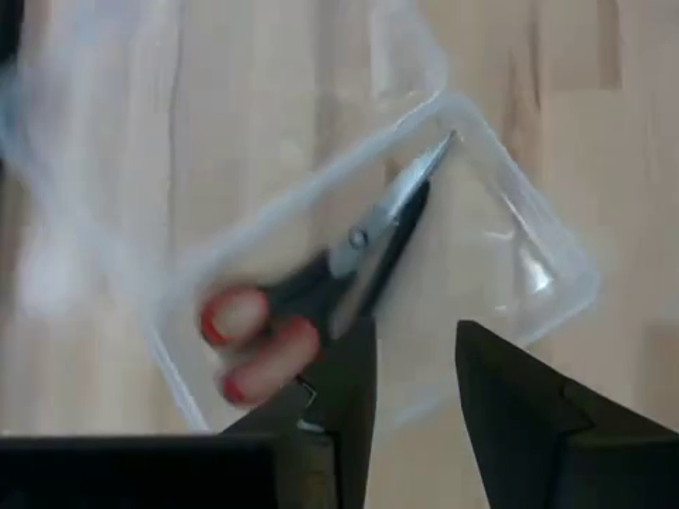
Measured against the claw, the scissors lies left.
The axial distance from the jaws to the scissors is 5.4 in.
